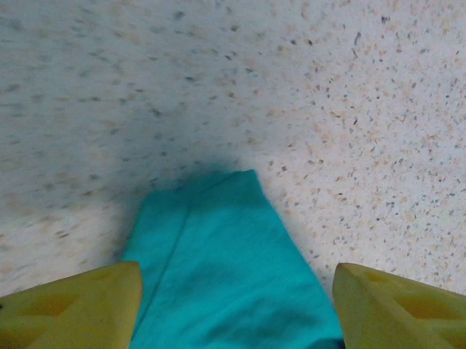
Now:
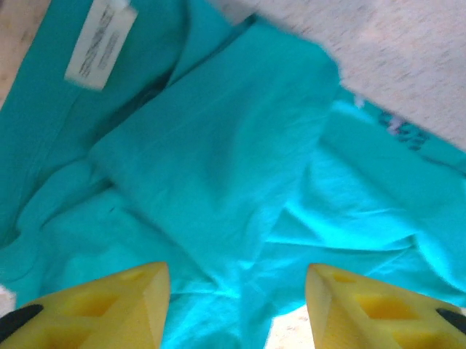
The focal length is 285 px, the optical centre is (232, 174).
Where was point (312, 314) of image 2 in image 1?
on the gripper
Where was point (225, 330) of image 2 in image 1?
out of view
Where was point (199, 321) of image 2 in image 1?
out of view
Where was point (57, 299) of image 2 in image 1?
on the gripper
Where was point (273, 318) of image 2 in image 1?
out of view
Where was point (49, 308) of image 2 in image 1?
on the gripper
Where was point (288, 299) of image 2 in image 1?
out of view
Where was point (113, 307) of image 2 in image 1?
on the gripper
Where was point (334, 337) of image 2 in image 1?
on the gripper
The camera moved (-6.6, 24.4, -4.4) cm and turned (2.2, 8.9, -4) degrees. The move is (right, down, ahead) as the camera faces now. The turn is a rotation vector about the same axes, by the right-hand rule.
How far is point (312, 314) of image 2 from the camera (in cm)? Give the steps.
Same point in image 1: it moves with the camera, so can't triangulate
Estimated depth ~ 8.8 cm
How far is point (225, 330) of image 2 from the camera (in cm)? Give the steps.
Same point in image 1: out of view, so can't triangulate
Estimated depth ~ 19.2 cm
